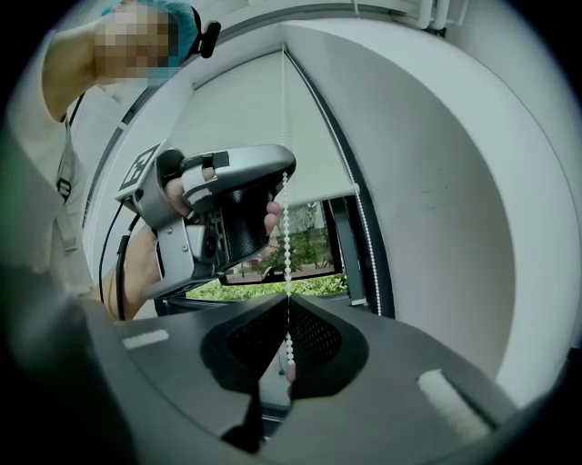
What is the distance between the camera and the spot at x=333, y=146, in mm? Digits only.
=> 289
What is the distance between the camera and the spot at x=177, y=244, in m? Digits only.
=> 0.092
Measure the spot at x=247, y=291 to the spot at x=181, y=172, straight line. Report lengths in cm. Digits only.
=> 85.8
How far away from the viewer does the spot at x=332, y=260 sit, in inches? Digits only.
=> 24.5
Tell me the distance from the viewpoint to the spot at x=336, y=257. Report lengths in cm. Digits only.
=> 61.9
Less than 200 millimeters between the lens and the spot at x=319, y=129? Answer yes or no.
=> No.
